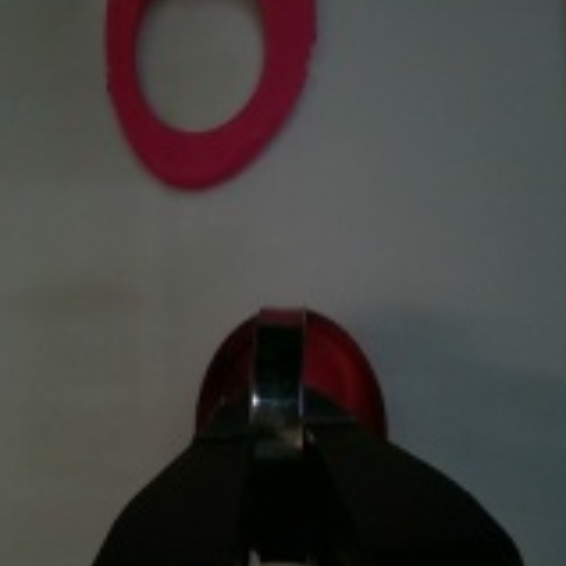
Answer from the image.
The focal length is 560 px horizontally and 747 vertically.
Input: Need depth of point [222, 44] from the camera. I need it in cm. Roughly is fine.
Output: 23 centimetres
Input: What's nearer the camera in this picture, point [446, 446] or point [165, 528]?
Output: Point [165, 528]
Input: How long would a straight line from point [165, 528] to point [80, 165] be in cm? Roughly is fine.
Output: 17 centimetres
Input: Tell me: point [564, 549] or point [172, 485], which is nearer the camera?
Output: Point [172, 485]
Input: Quick one: depth of point [80, 165] in cm? Roughly is fine.
Output: 22 centimetres
